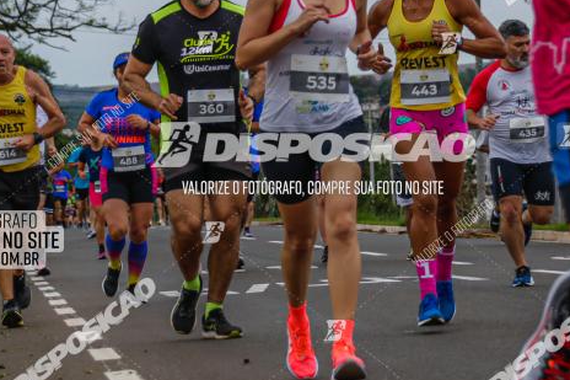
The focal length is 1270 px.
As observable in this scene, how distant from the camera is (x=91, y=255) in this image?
2278 centimetres

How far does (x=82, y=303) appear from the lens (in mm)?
12413

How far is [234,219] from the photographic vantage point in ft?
27.7

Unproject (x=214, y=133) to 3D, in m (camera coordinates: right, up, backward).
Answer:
(-0.48, 0.38, -8.60)

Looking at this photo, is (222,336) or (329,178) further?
(222,336)

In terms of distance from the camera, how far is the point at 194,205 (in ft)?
28.1

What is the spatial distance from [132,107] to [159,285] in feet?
9.47

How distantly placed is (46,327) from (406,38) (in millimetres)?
3815

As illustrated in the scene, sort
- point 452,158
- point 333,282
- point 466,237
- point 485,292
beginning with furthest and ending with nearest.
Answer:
point 466,237
point 485,292
point 452,158
point 333,282

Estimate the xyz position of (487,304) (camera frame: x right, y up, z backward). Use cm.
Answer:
(156, -88, -980)

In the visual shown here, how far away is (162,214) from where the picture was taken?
46.1 m

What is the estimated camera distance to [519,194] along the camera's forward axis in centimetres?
1116

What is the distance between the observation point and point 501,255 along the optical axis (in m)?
16.6

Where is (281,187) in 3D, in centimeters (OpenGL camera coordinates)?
(-2, 1, -652)

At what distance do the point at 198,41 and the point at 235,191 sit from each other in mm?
1052

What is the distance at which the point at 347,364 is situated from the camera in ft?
19.5

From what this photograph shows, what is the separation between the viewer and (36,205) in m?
10.9

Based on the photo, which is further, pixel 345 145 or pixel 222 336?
pixel 222 336

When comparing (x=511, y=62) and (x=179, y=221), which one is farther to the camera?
(x=511, y=62)

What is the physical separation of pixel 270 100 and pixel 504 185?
16.4 feet

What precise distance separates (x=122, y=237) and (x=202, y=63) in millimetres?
3716

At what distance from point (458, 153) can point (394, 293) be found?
10.6 ft

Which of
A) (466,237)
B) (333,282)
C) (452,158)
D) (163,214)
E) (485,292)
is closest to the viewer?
(333,282)
